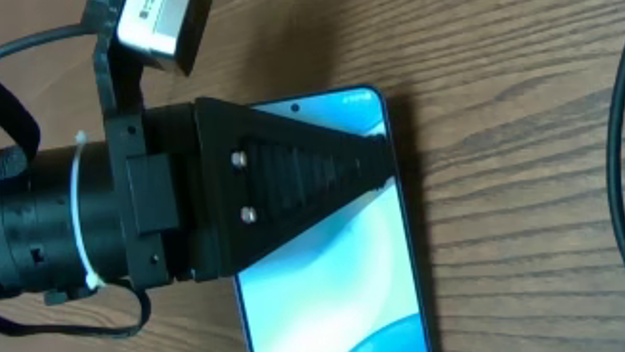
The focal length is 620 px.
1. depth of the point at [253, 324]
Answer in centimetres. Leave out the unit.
27.7
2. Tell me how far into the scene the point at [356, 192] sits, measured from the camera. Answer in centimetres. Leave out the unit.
25.9
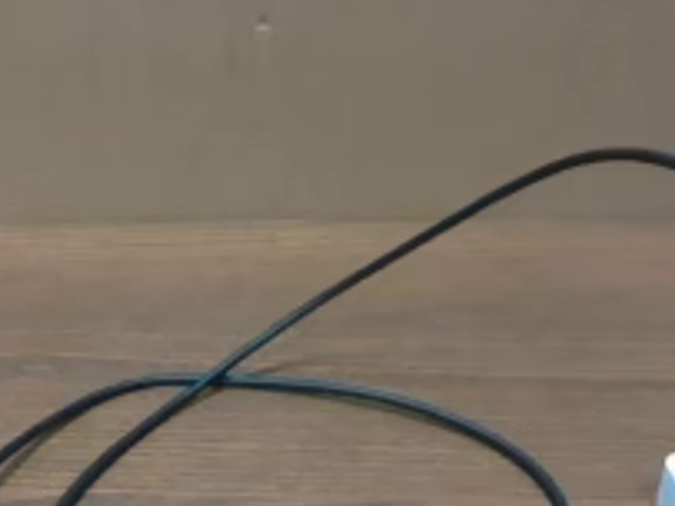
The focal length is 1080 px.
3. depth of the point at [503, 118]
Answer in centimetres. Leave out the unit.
63.0
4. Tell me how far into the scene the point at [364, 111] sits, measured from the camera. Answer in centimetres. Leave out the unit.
62.1
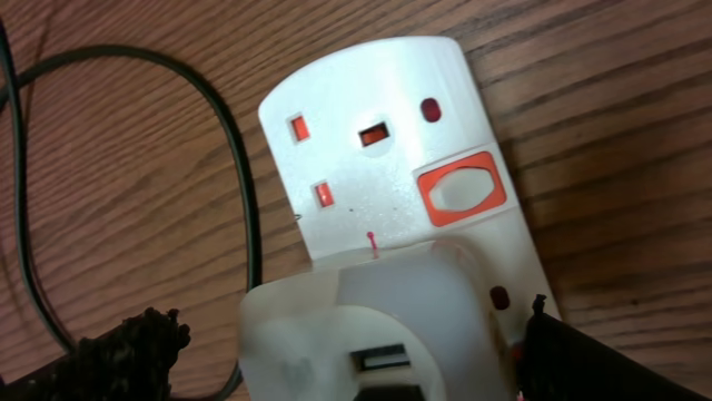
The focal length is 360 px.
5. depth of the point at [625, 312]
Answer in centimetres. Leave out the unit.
10.9
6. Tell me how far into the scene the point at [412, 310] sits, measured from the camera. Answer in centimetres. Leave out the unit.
7.3
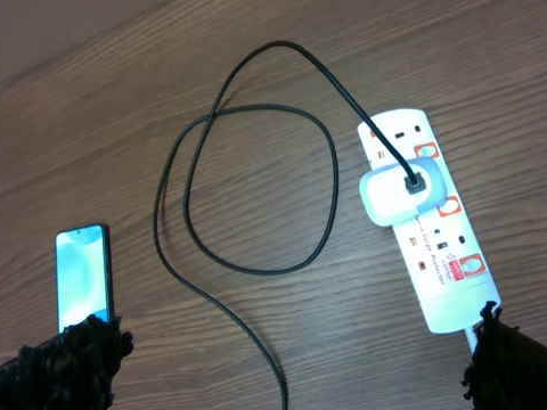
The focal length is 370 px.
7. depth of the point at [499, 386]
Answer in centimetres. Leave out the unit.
8.2
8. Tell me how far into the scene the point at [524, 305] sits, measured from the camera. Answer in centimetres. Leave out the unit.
30.8
